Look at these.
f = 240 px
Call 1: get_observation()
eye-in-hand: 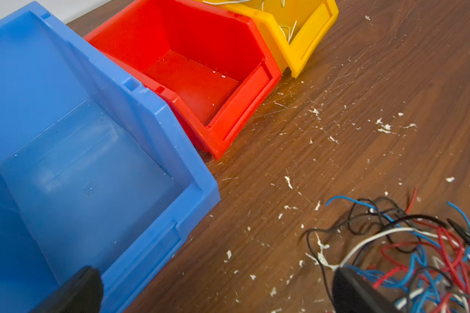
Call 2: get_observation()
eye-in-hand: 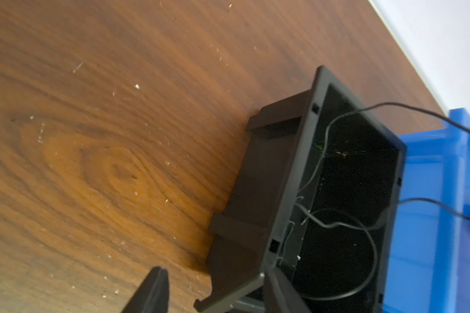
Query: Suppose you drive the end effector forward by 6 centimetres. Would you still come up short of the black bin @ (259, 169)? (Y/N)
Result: Y
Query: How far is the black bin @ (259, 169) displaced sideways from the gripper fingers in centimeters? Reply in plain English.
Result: Something like 3.8 centimetres right.
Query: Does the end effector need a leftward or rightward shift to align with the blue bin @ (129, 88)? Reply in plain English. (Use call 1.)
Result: That's left.
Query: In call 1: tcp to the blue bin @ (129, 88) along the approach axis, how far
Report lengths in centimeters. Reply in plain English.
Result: Something like 9.8 centimetres.
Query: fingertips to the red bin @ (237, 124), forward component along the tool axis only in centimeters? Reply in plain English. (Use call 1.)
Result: 15.0 centimetres ahead.
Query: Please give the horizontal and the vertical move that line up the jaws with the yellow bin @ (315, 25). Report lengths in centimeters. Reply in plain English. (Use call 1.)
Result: Translate 12.3 centimetres right and 6.8 centimetres up.
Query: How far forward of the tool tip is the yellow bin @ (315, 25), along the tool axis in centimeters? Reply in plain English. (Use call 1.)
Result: Around 25.0 centimetres forward.
